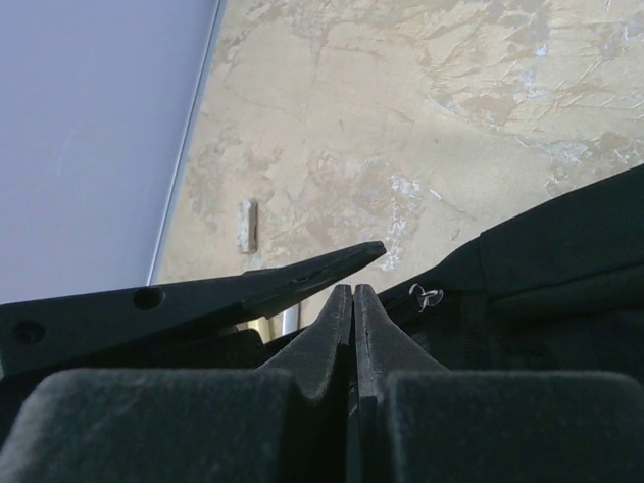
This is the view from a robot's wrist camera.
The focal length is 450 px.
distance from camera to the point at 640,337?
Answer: Close to 16.6cm.
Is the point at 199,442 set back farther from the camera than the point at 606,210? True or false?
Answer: false
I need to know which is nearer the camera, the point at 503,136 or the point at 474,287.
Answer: Should be the point at 474,287.
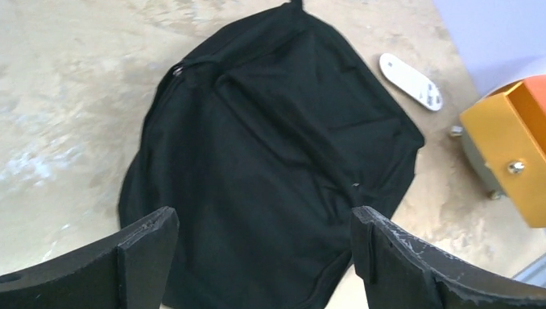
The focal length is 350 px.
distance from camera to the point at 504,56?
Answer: Close to 75.6cm.
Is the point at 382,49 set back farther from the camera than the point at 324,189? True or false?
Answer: true
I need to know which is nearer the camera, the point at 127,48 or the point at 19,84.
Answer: Should be the point at 19,84.
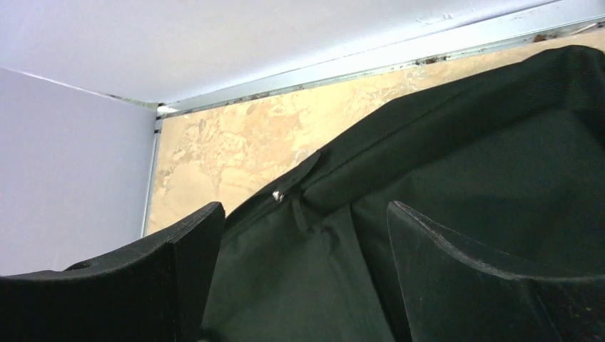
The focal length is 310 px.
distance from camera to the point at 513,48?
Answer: Close to 23.5cm.
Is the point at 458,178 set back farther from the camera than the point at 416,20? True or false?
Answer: false
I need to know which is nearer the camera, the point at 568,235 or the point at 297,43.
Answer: Should be the point at 568,235.
